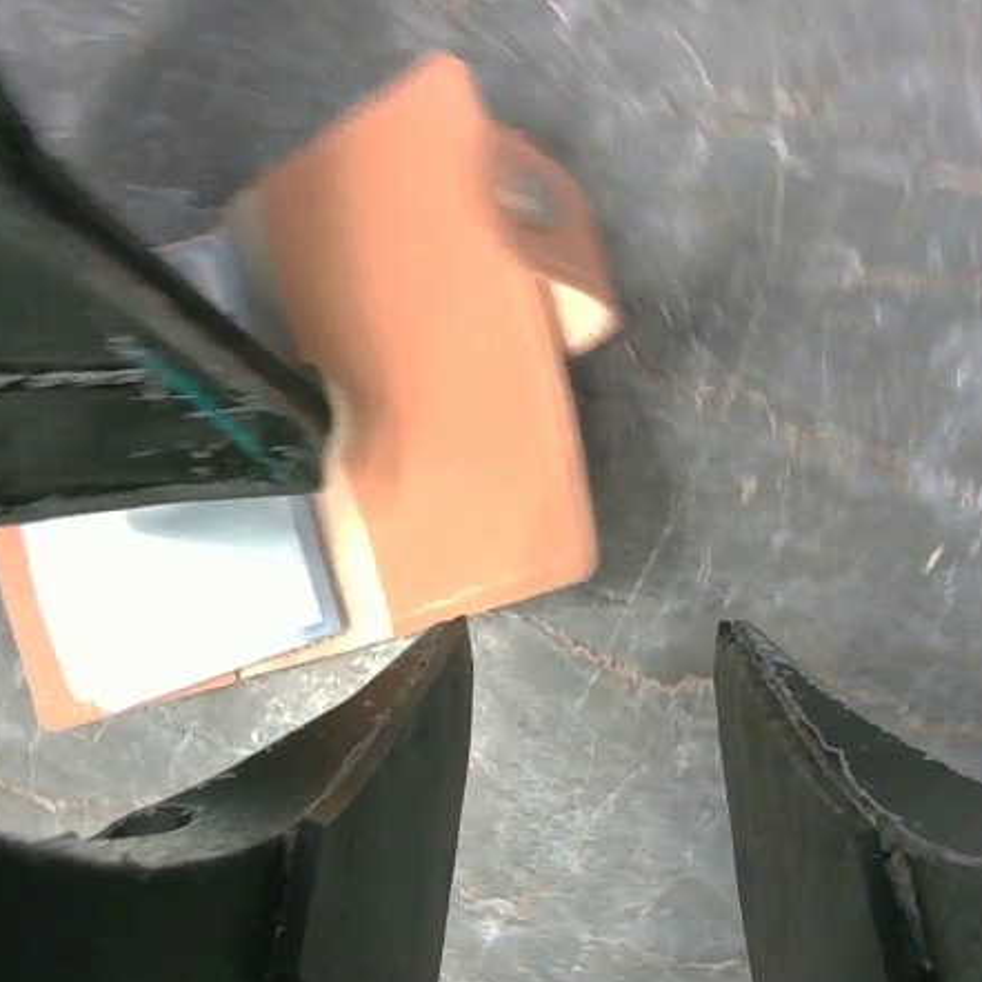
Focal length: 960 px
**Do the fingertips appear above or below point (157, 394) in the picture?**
Below.

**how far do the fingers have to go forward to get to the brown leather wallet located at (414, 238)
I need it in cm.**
About 8.2 cm.

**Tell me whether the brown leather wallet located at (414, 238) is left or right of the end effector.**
Left.

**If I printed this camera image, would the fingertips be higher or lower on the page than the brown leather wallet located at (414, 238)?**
Lower.

